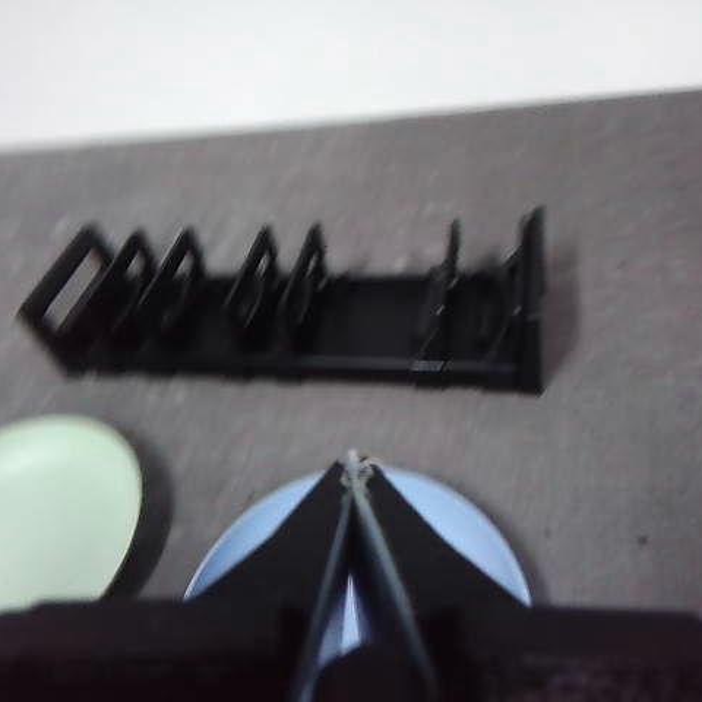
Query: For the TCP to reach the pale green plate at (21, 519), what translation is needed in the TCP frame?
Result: 9.6 inches to the left, 8.5 inches down, 11.7 inches forward
